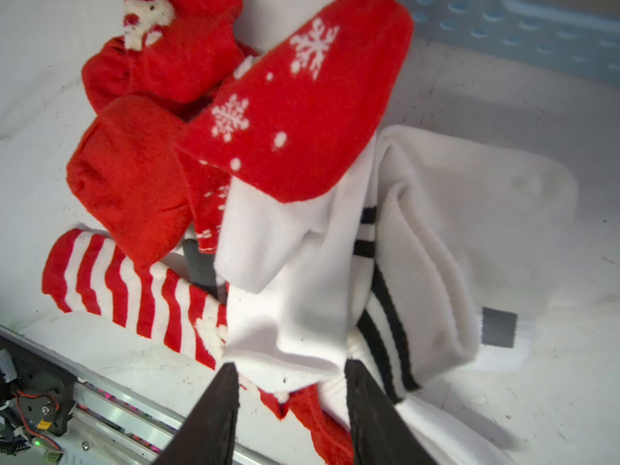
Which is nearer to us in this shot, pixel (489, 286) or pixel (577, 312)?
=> Pixel (489, 286)
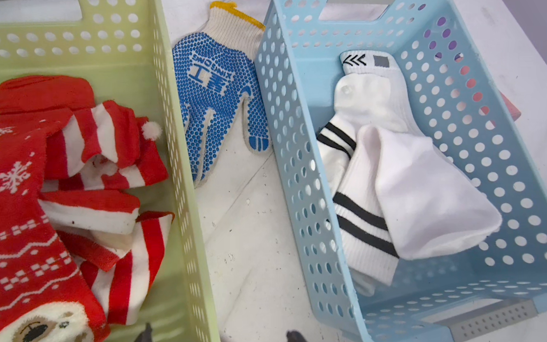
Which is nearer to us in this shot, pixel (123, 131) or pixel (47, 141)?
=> Pixel (47, 141)
